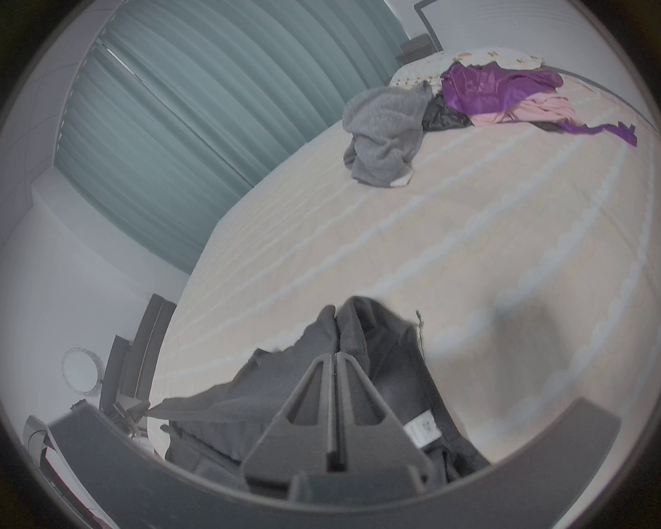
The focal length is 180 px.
(1) The spot at column 477, row 301 — depth, in centimeters? Leave out the unit.
Solution: 11.6
(2) The spot at column 184, row 154 — depth, in centimeters? Leave out the unit.
Solution: 103.7
(3) The spot at column 245, row 141 — depth, in centimeters? Leave out the unit.
Solution: 109.2
(4) The spot at column 263, row 203 — depth, in centimeters? Leave out the unit.
Solution: 64.6
(5) The spot at column 210, row 361 — depth, in centimeters? Leave out the unit.
Solution: 28.5
(6) The spot at column 264, row 196 — depth, in centimeters? Leave out the unit.
Solution: 70.8
(7) The spot at column 404, row 208 closer than 10 cm to the lens? Reply YES or NO.
Solution: NO
(8) So how far is the spot at column 245, row 141 from the spot at column 264, row 196, in centimeters? Leave out the unit.
Solution: 81.7
